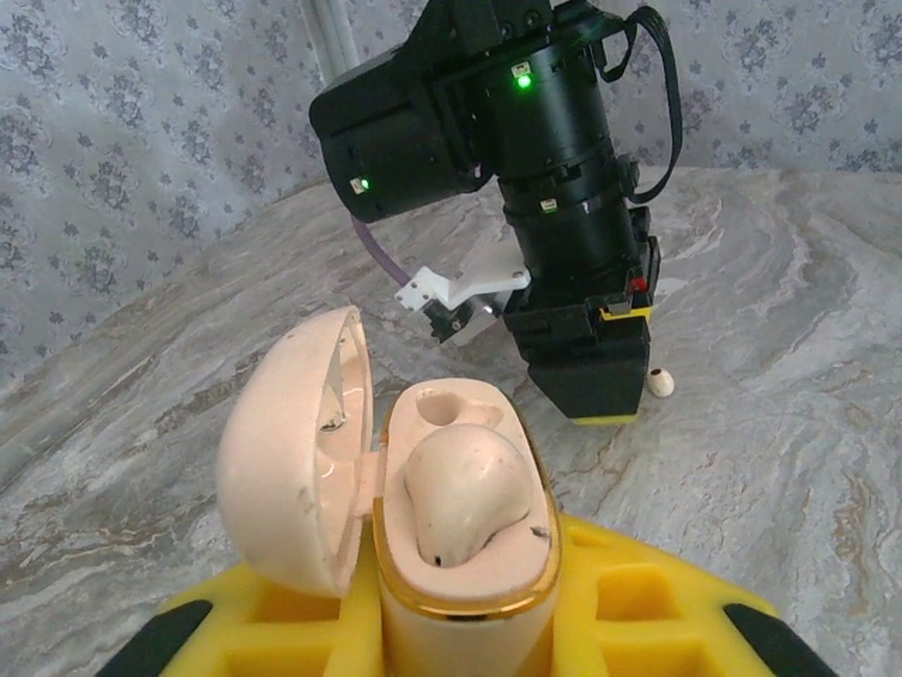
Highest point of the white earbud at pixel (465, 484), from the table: 8.2 inches
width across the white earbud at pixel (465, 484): 0.6 inches
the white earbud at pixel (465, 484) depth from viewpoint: 2.5 inches
